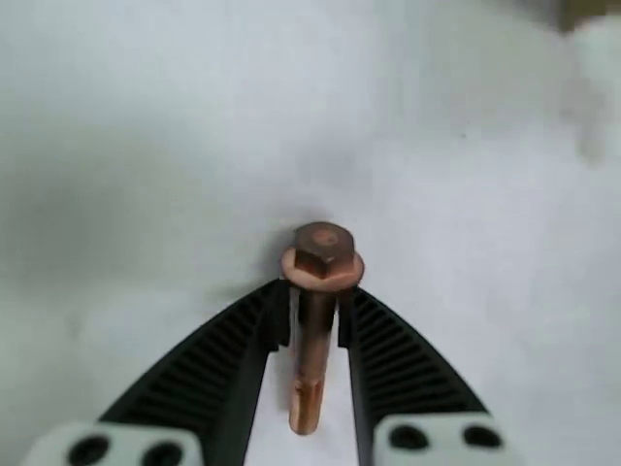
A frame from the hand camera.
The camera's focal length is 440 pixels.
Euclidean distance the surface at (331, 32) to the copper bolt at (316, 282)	2.5 inches
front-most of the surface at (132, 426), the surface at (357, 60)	the surface at (132, 426)
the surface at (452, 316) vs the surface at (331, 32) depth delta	1.8 inches
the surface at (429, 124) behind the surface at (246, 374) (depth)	0.9 inches
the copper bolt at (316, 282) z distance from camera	4.7 inches
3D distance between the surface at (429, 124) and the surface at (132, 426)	4.0 inches
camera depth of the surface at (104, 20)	4.2 inches
